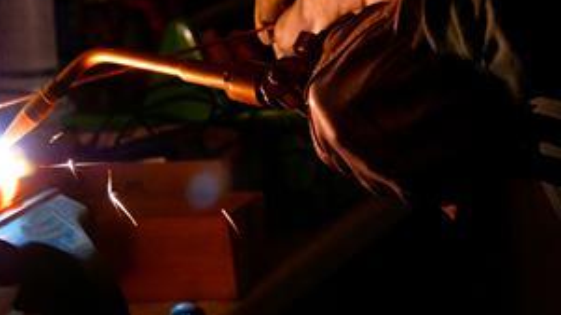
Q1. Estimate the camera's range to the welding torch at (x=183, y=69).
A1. Around 1.783 metres.

